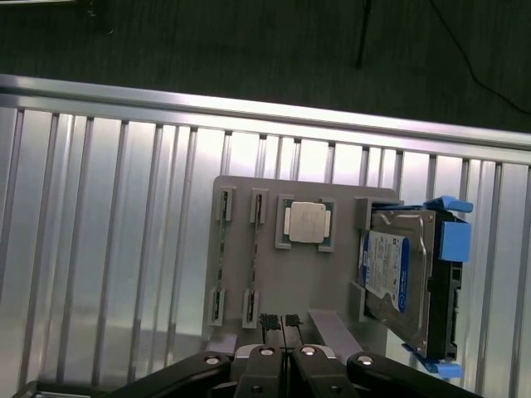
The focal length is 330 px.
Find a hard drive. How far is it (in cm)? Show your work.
Position in the image: (410, 279)
Edge pixels: (404, 341), (418, 209)
Apparent span = √((418 - 404)² + (341 - 209)²) = 133 px
Real span ≈ 10.0 cm
Distance from the camera = focal length · real span / apparent span = 330 · 10.0 / 133 = 24.8 cm
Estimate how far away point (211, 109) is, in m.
0.38
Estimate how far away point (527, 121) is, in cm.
126.8
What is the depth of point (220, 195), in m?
0.34
